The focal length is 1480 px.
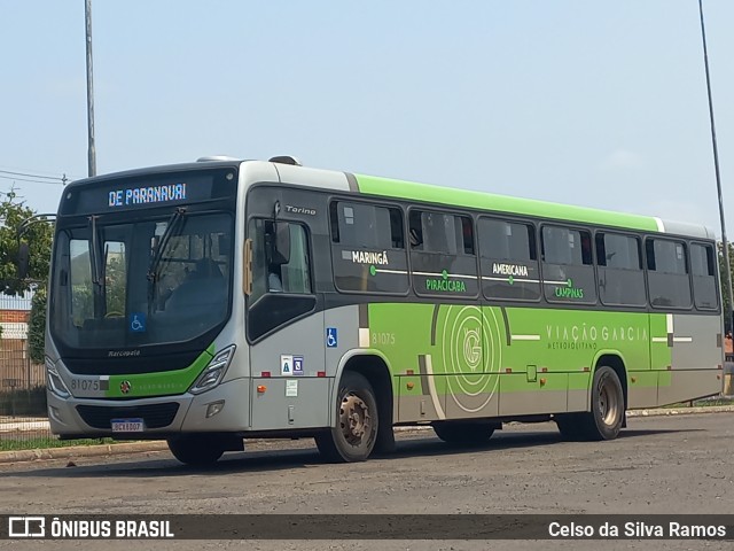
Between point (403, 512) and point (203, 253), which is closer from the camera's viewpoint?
point (403, 512)

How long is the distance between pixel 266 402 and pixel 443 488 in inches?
122

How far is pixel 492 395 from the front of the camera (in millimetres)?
20062

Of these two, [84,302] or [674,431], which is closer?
[84,302]

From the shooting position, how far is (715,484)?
13.8 meters

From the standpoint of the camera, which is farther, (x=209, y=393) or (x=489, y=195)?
(x=489, y=195)

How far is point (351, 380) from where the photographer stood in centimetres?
1756

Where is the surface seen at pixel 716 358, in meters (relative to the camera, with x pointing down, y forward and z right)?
(1.43, 25.53, 6.02)

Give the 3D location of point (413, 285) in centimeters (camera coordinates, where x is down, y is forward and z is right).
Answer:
(12, 1861, 58)

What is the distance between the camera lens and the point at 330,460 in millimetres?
17438

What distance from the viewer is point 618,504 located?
12094mm

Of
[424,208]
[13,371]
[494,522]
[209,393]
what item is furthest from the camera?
[13,371]

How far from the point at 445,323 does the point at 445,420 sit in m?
1.26

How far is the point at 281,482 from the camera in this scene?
582 inches

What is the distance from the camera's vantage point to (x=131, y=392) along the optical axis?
16219 millimetres

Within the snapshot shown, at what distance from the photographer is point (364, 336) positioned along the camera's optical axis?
17.7m

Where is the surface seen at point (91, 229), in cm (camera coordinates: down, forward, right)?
(-53, 1703, -317)

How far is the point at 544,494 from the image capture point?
13.0 m

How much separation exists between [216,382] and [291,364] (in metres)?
1.07

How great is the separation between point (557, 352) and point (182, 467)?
620cm

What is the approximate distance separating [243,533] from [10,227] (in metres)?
30.3

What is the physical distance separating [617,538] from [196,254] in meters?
7.40

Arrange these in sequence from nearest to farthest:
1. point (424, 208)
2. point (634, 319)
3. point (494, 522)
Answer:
point (494, 522)
point (424, 208)
point (634, 319)
